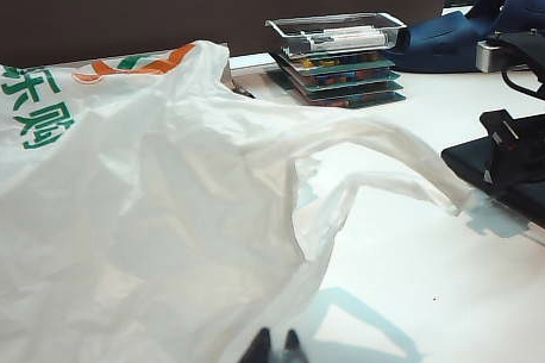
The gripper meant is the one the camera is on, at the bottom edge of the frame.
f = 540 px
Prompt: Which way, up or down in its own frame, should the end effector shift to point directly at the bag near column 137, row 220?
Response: down

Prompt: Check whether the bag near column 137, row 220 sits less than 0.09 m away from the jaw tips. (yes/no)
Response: no

